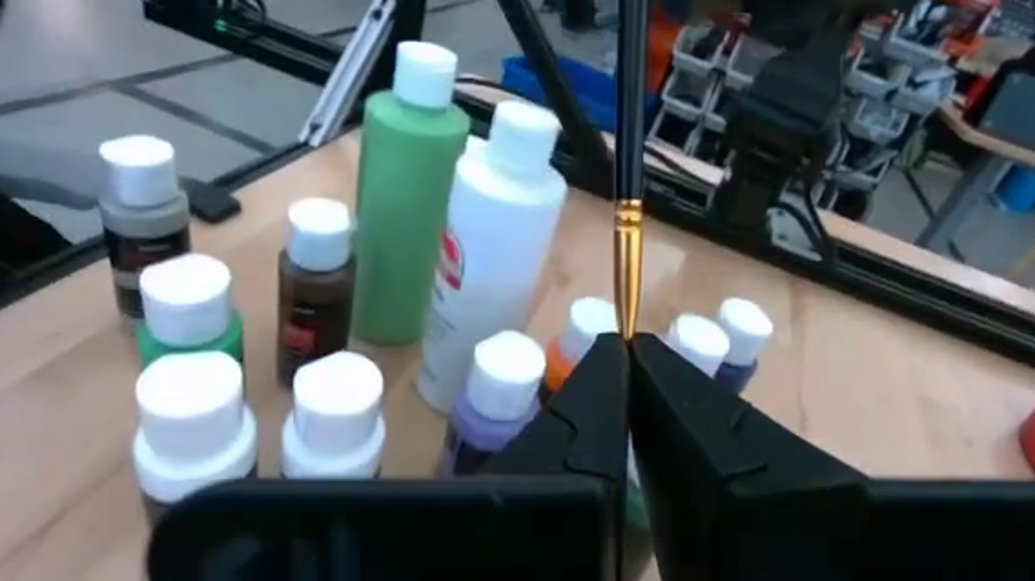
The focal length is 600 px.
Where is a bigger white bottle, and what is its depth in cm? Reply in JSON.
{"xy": [509, 195], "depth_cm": 24.4}
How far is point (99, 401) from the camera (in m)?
0.265
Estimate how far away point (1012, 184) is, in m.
3.409
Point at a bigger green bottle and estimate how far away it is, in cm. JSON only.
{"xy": [414, 133], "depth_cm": 27.0}
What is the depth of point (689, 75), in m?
2.144
